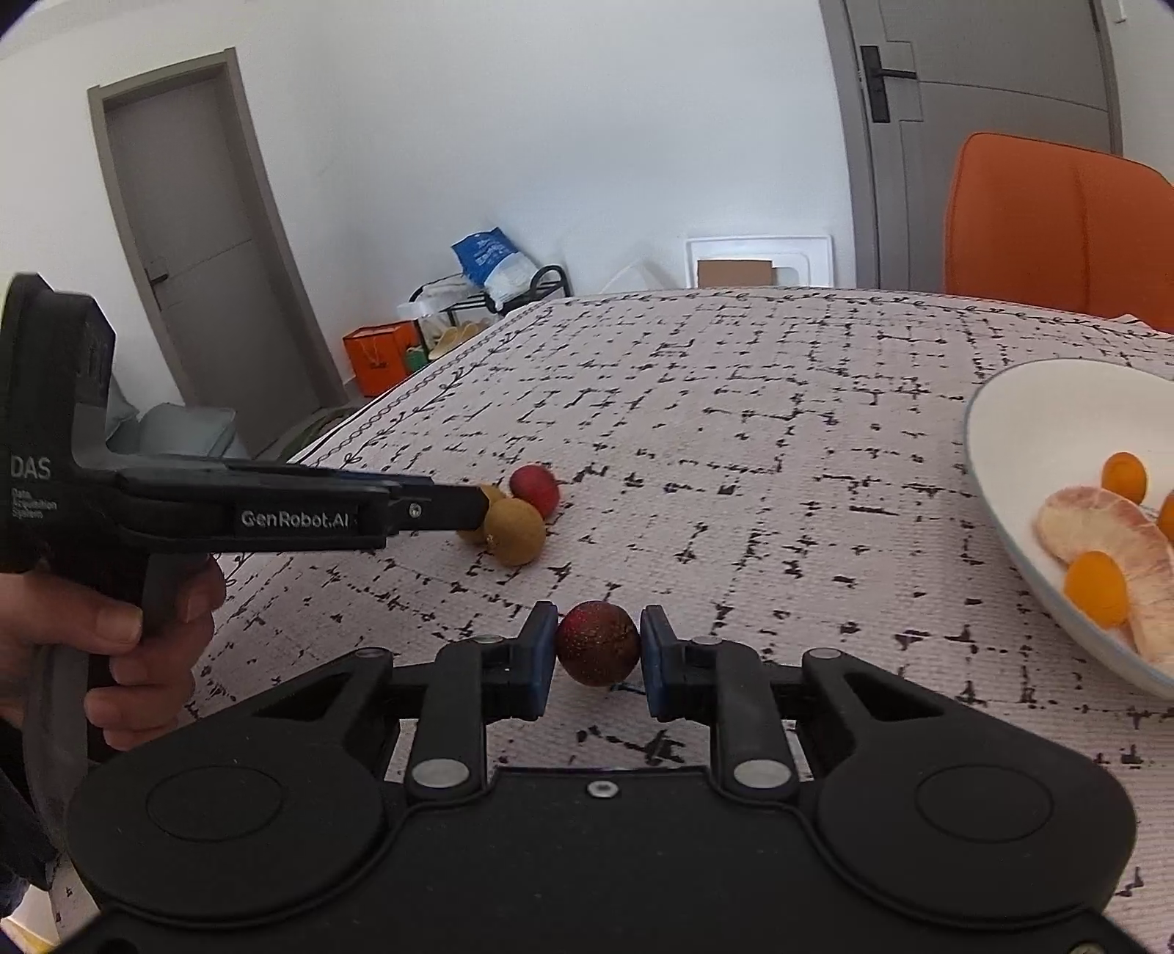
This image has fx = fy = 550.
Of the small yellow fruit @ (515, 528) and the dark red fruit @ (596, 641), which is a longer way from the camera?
The small yellow fruit.
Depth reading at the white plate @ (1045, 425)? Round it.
19 cm.
